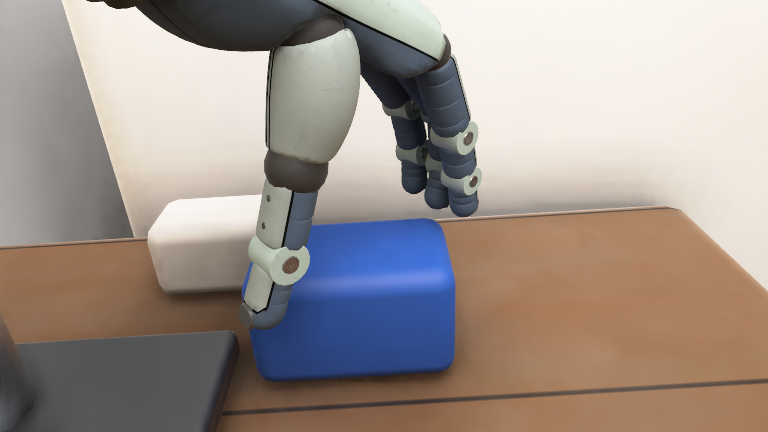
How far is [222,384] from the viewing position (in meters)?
0.21

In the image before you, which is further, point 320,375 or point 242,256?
point 242,256

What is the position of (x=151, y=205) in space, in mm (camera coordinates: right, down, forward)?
(-147, -7, 356)

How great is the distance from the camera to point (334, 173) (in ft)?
1.14

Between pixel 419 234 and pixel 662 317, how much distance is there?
0.12 meters

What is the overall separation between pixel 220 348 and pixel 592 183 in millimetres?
247

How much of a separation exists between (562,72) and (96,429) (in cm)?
28.5

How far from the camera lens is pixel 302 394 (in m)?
0.22

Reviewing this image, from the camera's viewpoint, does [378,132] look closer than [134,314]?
No

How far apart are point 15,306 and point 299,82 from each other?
22.9cm

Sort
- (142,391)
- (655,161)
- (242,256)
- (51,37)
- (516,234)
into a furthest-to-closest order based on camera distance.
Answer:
(51,37) > (655,161) > (516,234) > (242,256) > (142,391)

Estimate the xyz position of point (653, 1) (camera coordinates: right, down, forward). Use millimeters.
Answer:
(146, -116, 305)

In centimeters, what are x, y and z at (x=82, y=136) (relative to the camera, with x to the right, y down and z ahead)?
(-29.9, -7.9, 55.9)

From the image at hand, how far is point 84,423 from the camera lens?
0.20 m

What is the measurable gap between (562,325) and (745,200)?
0.20 metres

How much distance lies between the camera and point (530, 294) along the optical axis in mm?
270

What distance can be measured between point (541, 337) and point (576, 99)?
156 mm

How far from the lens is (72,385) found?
213 millimetres

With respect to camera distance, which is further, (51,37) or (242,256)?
(51,37)

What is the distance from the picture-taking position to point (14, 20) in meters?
0.46

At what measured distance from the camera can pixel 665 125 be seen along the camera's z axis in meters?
0.34

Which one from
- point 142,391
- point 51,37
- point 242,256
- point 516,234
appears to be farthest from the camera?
point 51,37

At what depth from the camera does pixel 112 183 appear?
2.016 feet
